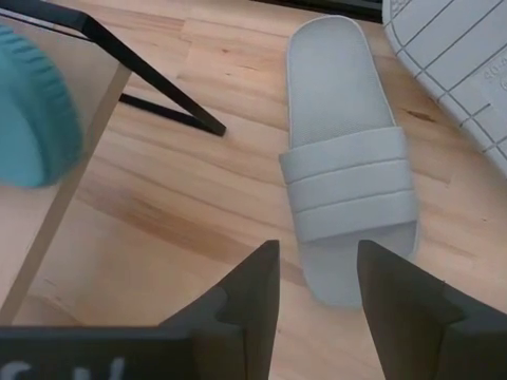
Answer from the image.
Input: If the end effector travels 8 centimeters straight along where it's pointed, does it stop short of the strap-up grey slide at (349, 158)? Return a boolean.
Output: true
